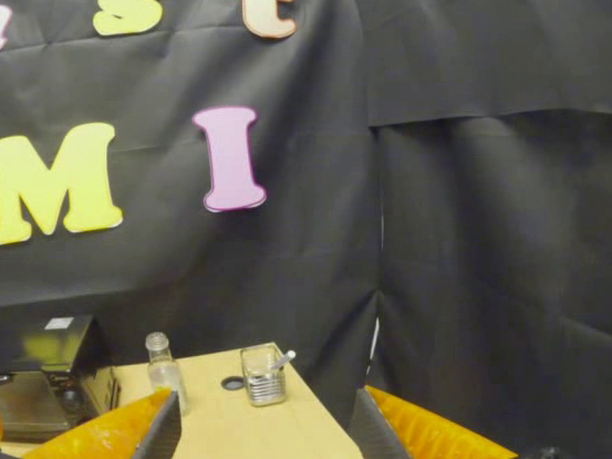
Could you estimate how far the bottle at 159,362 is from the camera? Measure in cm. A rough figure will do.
about 55 cm
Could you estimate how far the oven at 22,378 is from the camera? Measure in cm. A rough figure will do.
about 37 cm
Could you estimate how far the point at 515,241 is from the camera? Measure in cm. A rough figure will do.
about 70 cm
